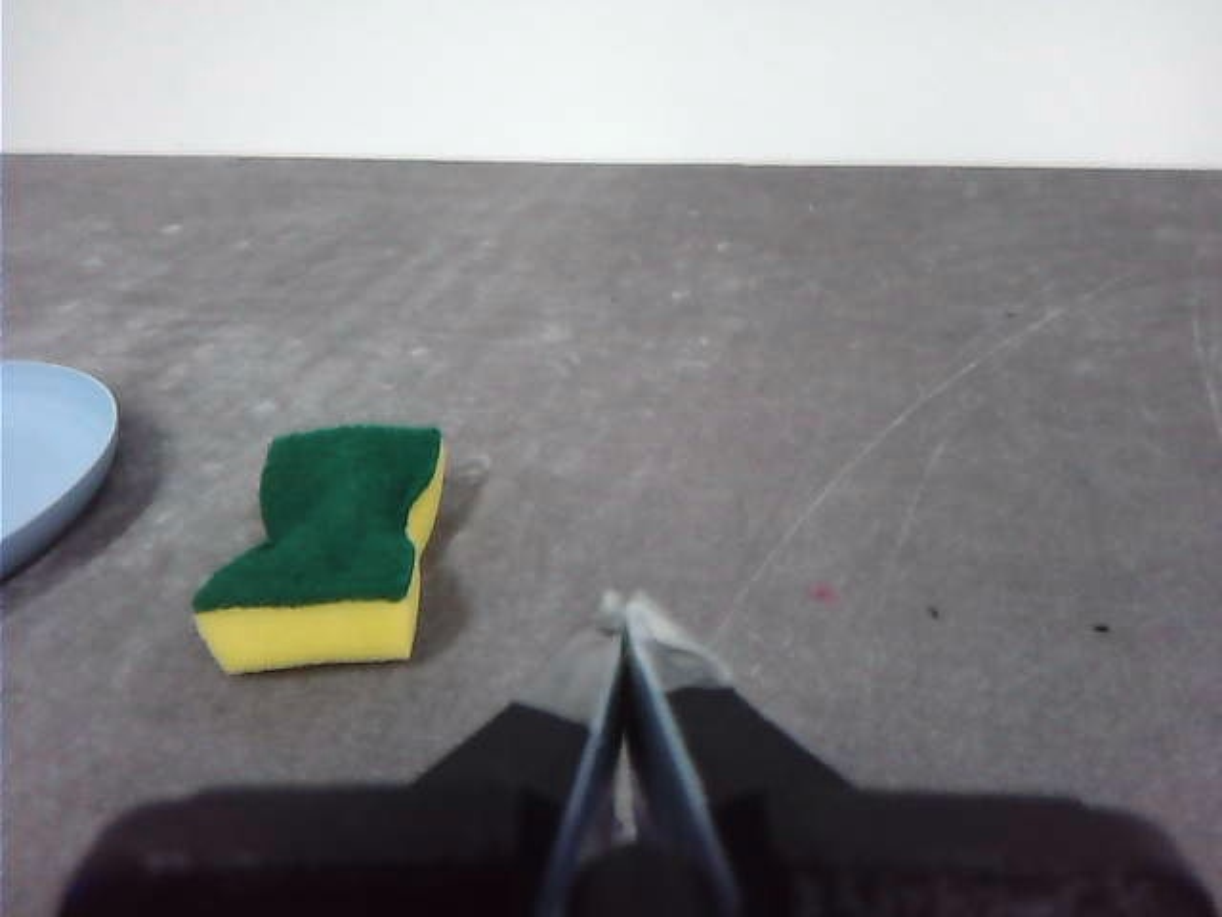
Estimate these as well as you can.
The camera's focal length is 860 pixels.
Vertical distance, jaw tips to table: 4.7 inches.
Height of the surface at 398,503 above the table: 1.1 inches.
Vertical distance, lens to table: 8.5 inches.
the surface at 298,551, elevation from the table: 1.4 inches.
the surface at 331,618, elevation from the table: 1.2 inches.
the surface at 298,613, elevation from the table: 1.3 inches.
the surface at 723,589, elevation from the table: 0.0 inches.
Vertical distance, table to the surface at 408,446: 1.3 inches.
